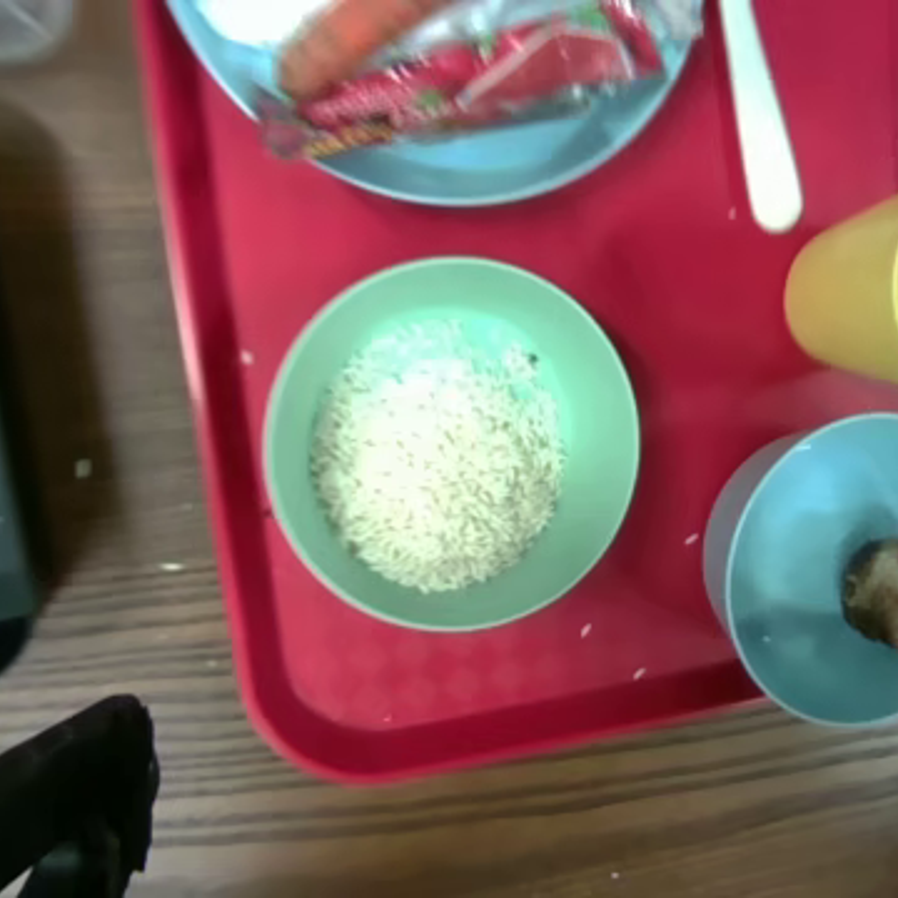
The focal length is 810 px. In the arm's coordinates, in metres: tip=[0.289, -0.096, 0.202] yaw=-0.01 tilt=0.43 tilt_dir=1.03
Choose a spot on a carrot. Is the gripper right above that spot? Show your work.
Carrot: pixel (315, 58)
Going straight down, the gripper lands at: (423, 497)
Offset right in the image ≈ -0.034 m
Offset up in the image ≈ 0.143 m
Image right, in the arm's axes = (cos(yaw), sin(yaw)) = (cos(-0.01), sin(-0.01)) = (1.000, -0.010)
Image up, in the arm's axes = (-sin(yaw), cos(yaw)) = (0.010, 1.000)
Move = offset right × image right + offset up × image up = -0.034 × (1.000, -0.010) + 0.143 × (0.010, 1.000) = (-0.033, 0.143) m
New position = tip + move = (0.289, -0.096) + (-0.033, 0.143) = (0.256, 0.047) m
Distance to move = √((-0.033)² + 0.143²) = 0.147 m
Lined up (within 0.02 m)? 0.147 ≥ 0.02, so no
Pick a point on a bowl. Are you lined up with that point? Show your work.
Bowl: pixel (477, 290)
Going straight down, the gripper lands at: (423, 497)
Offset right in the image ≈ 0.016 m
Offset up in the image ≈ 0.071 m
Image right, in the arm's axes = (cos(yaw), sin(yaw)) = (cos(-0.01), sin(-0.01)) = (1.000, -0.010)
Image up, in the arm's axes = (-sin(yaw), cos(yaw)) = (0.010, 1.000)
Move = offset right × image right + offset up × image up = 0.016 × (1.000, -0.010) + 0.071 × (0.010, 1.000) = (0.017, 0.071) m
New position = tip + move = (0.289, -0.096) + (0.017, 0.071) = (0.306, -0.025) m
Distance to move = √(0.017² + 0.071²) = 0.073 m
Lined up (within 0.02 m)? 0.073 ≥ 0.02, so no
